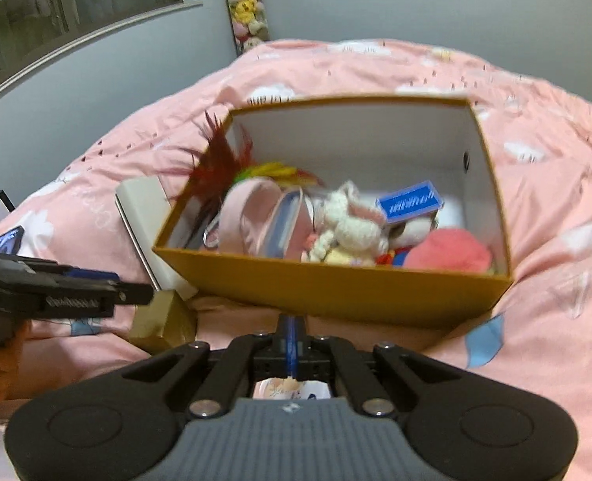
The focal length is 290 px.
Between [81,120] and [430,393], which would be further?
[81,120]

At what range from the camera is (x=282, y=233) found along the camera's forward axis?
238 mm

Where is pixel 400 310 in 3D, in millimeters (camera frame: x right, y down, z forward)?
(86, 56, 226)

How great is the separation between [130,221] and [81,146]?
127.8 centimetres

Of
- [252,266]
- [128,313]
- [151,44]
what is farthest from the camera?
[151,44]

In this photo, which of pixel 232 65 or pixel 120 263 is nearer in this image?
pixel 120 263

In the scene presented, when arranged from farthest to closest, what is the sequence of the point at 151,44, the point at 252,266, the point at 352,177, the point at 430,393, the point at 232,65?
the point at 151,44 > the point at 232,65 > the point at 352,177 > the point at 252,266 > the point at 430,393

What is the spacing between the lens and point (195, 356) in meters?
0.079

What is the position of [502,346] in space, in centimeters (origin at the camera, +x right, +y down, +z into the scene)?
(13.8, 6.9, 15.2)

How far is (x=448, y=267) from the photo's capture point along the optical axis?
0.195 metres

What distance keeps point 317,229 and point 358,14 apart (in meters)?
1.973

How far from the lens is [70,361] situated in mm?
186

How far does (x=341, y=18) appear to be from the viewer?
1.562 metres

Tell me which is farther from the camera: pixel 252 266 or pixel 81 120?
pixel 81 120

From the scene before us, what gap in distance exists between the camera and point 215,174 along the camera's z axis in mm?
307

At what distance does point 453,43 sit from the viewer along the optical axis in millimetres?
1381

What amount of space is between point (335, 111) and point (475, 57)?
1.012 meters

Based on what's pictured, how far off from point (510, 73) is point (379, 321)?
113.6 cm

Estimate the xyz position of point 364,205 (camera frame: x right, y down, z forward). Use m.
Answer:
(0.059, -0.031, 0.250)

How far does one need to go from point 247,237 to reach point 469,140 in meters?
0.249

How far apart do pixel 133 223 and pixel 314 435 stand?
0.310 m

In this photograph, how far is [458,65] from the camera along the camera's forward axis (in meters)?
0.776

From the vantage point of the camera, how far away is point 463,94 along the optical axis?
550 millimetres
